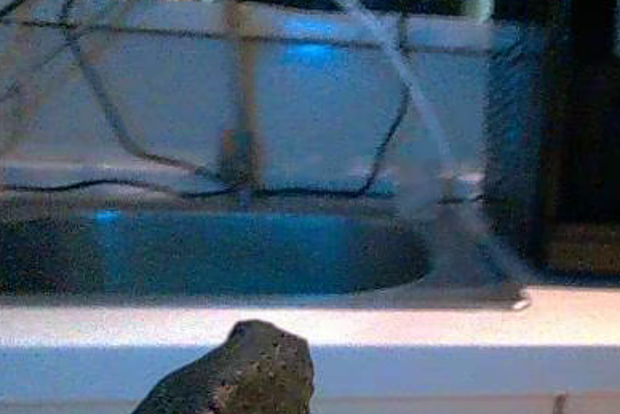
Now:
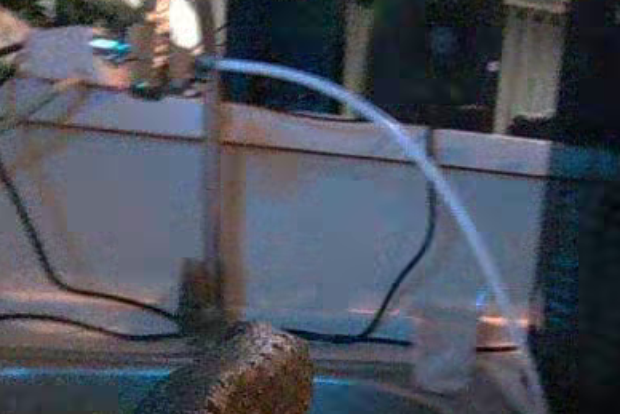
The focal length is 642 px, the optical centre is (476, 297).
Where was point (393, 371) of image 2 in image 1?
[383, 212]
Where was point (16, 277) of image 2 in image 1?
[99, 150]
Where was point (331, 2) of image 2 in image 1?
out of view
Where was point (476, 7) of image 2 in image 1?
out of view
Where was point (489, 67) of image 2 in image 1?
out of view
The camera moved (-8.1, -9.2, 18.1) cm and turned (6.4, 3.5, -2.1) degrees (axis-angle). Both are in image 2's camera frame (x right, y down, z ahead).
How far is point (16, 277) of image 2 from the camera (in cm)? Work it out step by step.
Same point in image 1: (99, 150)
Lens distortion: small
With the camera's turn undone = (99, 150) rotated by (-6.4, -3.5, 2.1) degrees = (57, 205)
Shift in y = 205 - 277 = -72 px
Pixels from centre = 205 - 297 = -92 px
Depth = (focal length * move down - pixels from centre * move ahead) / shift = (642 * (-9.2) - (-92) * 18.1) / (-72) = (-5906.4 - (-1665.2)) / (-72) = -4241.2 / (-72) = 58.9 cm
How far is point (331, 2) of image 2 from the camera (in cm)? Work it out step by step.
Same point in image 1: out of view, so can't triangulate
Depth: about 68.3 cm
